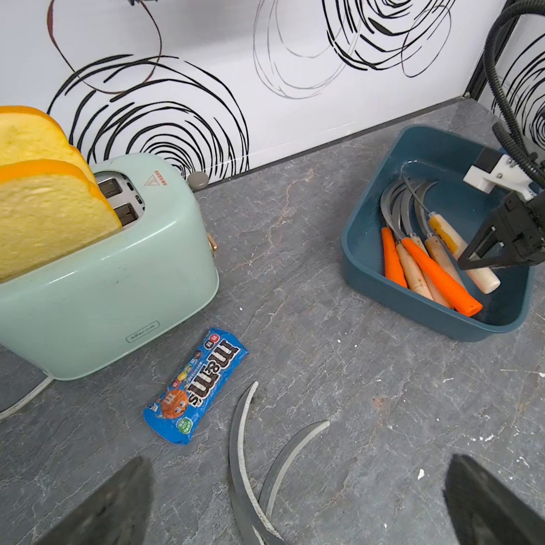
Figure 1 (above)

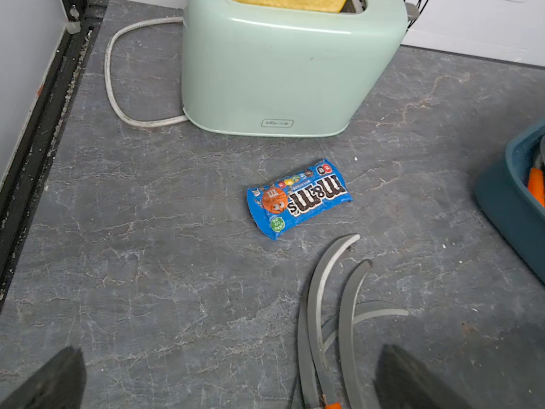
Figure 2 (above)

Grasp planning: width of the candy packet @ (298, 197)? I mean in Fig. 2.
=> 5.3 centimetres
